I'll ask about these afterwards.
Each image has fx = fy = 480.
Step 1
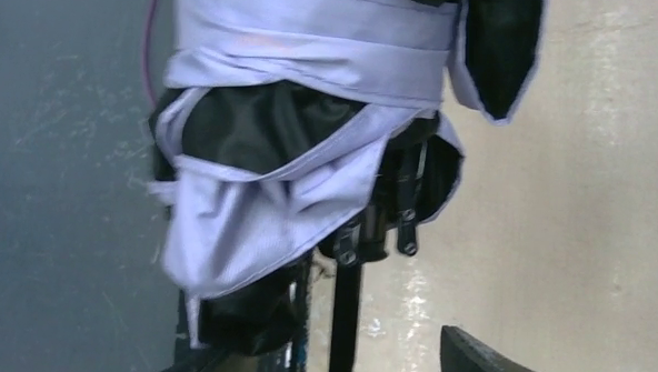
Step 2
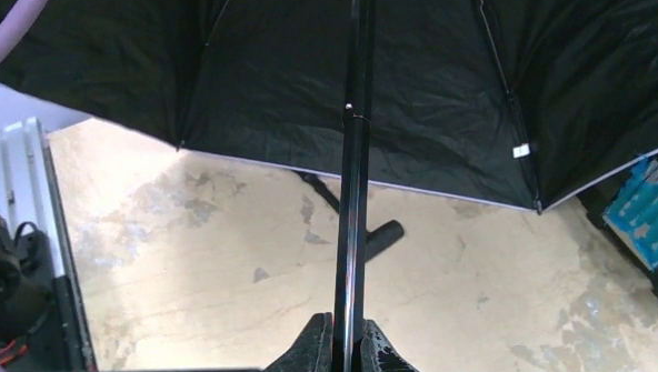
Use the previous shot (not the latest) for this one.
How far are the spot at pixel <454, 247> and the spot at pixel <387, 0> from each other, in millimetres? Looks like 250mm.
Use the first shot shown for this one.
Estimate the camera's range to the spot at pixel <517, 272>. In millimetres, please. It's roughly 296mm from the lens.
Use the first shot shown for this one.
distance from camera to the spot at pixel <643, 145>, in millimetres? Approximately 272mm.
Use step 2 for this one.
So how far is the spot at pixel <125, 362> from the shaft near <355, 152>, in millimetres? That's roughly 450mm.
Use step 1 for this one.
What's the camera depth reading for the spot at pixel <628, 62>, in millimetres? 280mm.
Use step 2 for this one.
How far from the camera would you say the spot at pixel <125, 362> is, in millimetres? 477mm, roughly.
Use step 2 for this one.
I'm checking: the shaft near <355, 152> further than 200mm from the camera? No.
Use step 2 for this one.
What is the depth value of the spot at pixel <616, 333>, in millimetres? 447mm, roughly.
